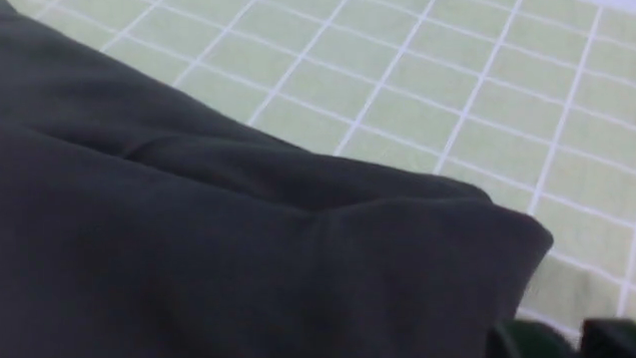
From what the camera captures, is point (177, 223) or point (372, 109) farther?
point (372, 109)

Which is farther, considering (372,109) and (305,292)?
(372,109)

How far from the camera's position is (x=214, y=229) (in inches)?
14.94

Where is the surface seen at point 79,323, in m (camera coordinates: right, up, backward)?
(-0.095, -0.058, -0.359)

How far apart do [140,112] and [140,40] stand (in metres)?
0.097

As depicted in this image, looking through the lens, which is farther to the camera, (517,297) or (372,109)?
(372,109)

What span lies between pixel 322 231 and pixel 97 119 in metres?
0.132

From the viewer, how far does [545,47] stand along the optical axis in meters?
0.601

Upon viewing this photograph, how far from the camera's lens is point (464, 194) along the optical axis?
0.429m

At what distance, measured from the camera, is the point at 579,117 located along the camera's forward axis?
0.547 meters

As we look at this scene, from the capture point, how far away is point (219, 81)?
52.3 centimetres

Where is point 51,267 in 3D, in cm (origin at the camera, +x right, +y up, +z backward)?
(-10.6, -3.5, -35.6)

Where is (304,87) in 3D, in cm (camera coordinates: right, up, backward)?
(-0.8, 5.4, -53.2)

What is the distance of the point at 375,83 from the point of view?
544mm

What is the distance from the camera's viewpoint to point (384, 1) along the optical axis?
61.5cm

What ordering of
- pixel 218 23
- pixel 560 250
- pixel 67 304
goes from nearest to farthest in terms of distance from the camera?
pixel 67 304, pixel 560 250, pixel 218 23

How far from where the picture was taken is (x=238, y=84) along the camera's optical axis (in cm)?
52.4

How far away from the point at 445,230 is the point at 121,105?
178 mm

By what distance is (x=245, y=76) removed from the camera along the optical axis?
1.739 feet

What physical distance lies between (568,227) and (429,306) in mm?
116

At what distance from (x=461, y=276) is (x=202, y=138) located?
134 mm

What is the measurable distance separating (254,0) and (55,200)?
27.4cm

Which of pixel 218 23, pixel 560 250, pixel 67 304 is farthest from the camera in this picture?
pixel 218 23
